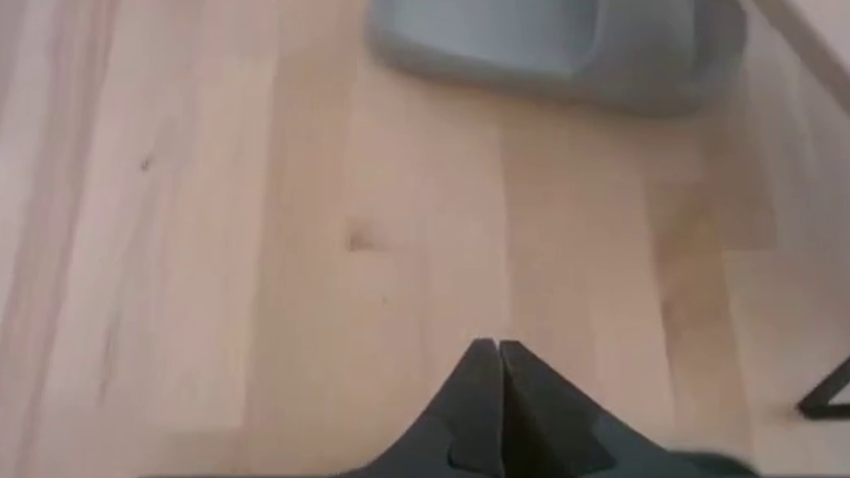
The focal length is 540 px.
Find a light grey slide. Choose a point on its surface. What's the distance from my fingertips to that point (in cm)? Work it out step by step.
Where the fingertips would meet: pixel (505, 372), depth ~ 10.9 cm
Light grey slide: pixel (630, 47), depth ~ 31.7 cm
Ahead = object depth - fingertip depth = 31.7 - 10.9 = 20.8 cm
Right of the fingertips ~ 9.4 cm
Down from the fingertips ~ -15.6 cm
Straight-line distance = sqrt(ahead**2 + right**2 + down**2) = sqrt(20.8**2 + 9.4**2 + (-15.6)**2) = 27.6 cm
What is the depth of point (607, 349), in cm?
31.6
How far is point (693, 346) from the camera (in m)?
0.325
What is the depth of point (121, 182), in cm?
29.5
